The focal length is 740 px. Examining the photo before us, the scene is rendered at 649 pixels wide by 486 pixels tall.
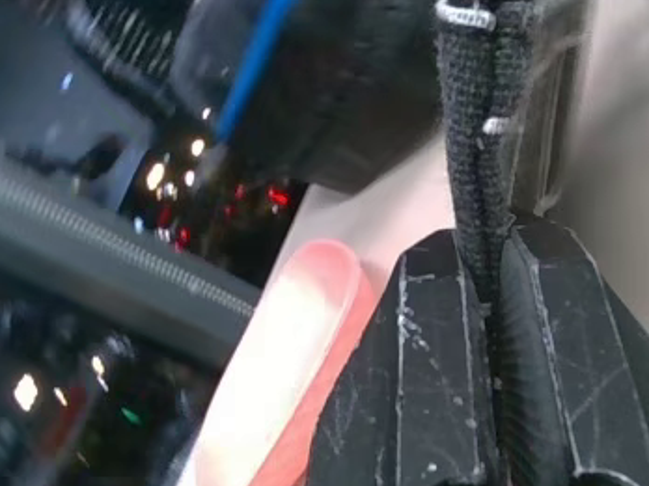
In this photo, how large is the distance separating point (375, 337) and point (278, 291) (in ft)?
1.251

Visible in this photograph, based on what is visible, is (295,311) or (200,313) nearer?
(295,311)

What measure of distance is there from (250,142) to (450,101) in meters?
0.423

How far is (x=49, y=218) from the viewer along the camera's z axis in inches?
31.93

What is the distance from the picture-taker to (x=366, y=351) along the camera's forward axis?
0.237 ft

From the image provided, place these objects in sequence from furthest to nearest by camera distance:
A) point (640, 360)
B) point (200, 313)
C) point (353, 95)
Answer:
point (200, 313) → point (353, 95) → point (640, 360)

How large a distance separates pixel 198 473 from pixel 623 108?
11.40 inches

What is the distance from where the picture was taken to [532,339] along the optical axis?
0.067 m

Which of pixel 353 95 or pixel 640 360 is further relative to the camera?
pixel 353 95

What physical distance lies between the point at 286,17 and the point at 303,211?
0.850 ft

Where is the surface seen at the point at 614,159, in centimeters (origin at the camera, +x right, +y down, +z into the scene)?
(10.6, -3.1, 25.8)

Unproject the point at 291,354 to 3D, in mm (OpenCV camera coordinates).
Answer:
(-18, 64, 436)

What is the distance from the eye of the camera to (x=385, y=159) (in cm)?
46.8

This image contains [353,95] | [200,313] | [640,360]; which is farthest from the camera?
[200,313]

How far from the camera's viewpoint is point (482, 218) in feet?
0.259

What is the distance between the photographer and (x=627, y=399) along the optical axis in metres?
0.060

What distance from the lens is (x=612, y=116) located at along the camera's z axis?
27.2 centimetres

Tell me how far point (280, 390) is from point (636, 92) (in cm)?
25.8

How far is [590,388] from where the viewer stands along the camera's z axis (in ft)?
0.199

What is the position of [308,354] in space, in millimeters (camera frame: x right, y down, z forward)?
(-8, 64, 429)

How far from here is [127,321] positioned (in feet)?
2.899

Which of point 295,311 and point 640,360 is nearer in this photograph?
point 640,360
